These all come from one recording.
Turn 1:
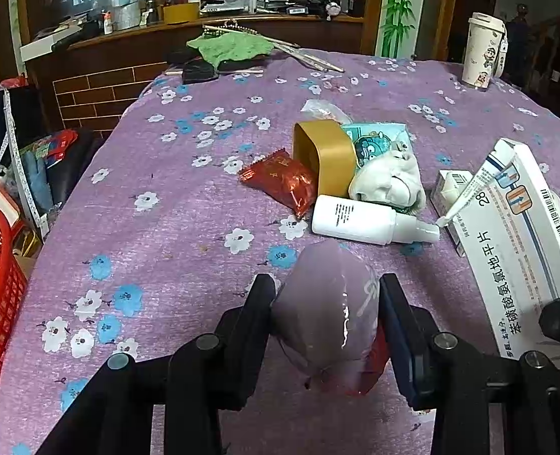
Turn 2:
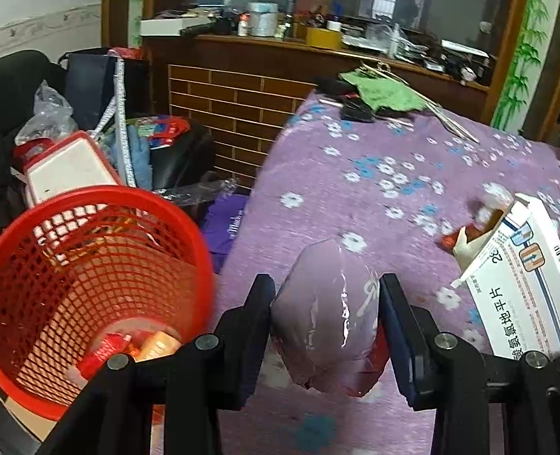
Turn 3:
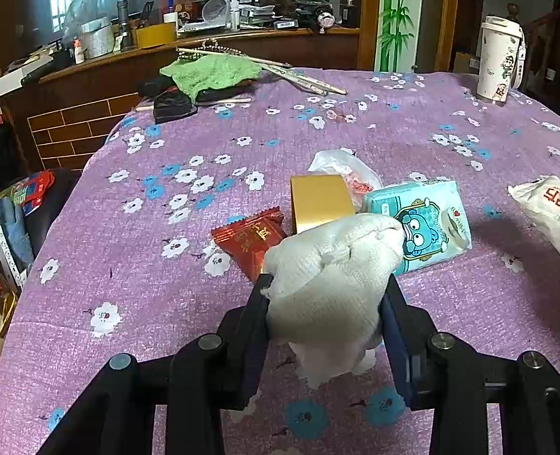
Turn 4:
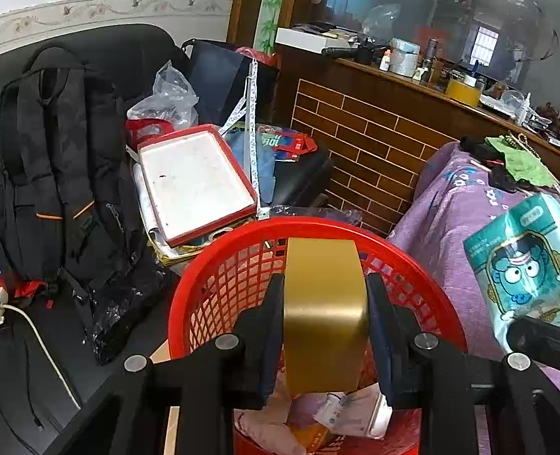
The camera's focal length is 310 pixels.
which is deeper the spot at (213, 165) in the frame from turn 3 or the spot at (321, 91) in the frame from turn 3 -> the spot at (321, 91) in the frame from turn 3
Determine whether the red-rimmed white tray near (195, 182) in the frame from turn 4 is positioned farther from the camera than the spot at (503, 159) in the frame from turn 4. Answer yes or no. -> yes
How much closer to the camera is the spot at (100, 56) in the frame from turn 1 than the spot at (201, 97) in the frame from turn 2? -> 9.6 inches
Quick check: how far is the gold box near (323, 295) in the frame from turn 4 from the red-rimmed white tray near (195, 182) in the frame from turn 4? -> 24.4 inches
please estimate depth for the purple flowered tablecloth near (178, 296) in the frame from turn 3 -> 7.7 inches
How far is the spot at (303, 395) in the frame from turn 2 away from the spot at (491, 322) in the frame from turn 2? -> 4.7 inches
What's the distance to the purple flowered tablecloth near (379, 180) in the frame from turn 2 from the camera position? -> 15.2 inches
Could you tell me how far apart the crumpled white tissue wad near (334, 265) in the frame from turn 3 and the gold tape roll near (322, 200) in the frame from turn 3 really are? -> 2.8 inches
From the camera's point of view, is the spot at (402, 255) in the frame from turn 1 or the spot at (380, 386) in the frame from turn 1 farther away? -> the spot at (402, 255) in the frame from turn 1
